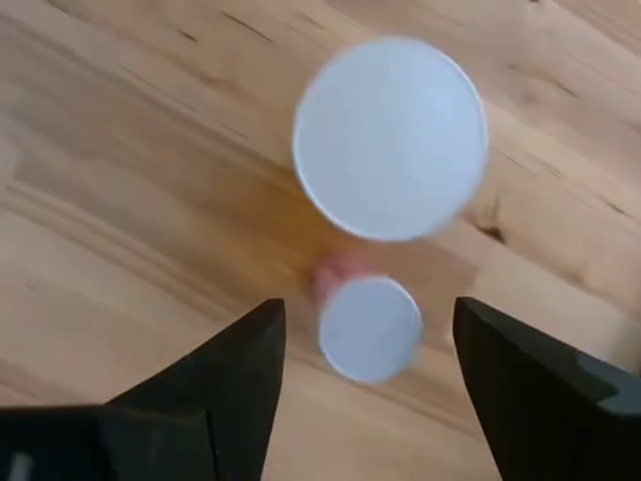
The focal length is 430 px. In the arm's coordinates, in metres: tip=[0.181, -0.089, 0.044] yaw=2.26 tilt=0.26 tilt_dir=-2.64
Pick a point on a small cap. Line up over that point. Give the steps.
Small cap: pixel (369, 329)
Where the gripper would land: (375, 312)
Gap right in the picture ≈ -0.001 m
Gap up in the picture ≈ -0.004 m
Picture right, in the arm's axes = (cos(yaw), sin(yaw)) = (cos(2.26), sin(2.26)) = (-0.636, 0.772)
Picture up, in the arm's axes = (-sin(yaw), cos(yaw)) = (-0.772, -0.636)
Move = gap right * picture right + gap up * picture up = -0.001 * (-0.636, 0.772) + (-0.004) * (-0.772, -0.636) = (0.004, 0.002) m
Goal = tip + move = (0.181, -0.089) + (0.004, 0.002) = (0.185, -0.087) m
Distance to move = sqrt(0.004^2 + 0.002^2) = 0.004 m
Lined up already (within 0.02 m)? 0.004 < 0.02, so yes
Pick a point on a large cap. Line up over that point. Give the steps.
Large cap: pixel (390, 138)
Where the gripper would land: (375, 312)
Gap right in the picture ≈ 0.002 m
Gap up in the picture ≈ 0.043 m
Picture right, in the arm's axes = (cos(yaw), sin(yaw)) = (cos(2.26), sin(2.26)) = (-0.636, 0.772)
Picture up, in the arm's axes = (-sin(yaw), cos(yaw)) = (-0.772, -0.636)
Move = gap right * picture right + gap up * picture up = 0.002 * (-0.636, 0.772) + 0.043 * (-0.772, -0.636) = (-0.034, -0.026) m
Goal = tip + move = (0.181, -0.089) + (-0.034, -0.026) = (0.147, -0.115) m
Distance to move = sqrt((-0.034)^2 + (-0.026)^2) = 0.043 m
Lined up already (within 0.02 m)? 0.043 >= 0.02, so no
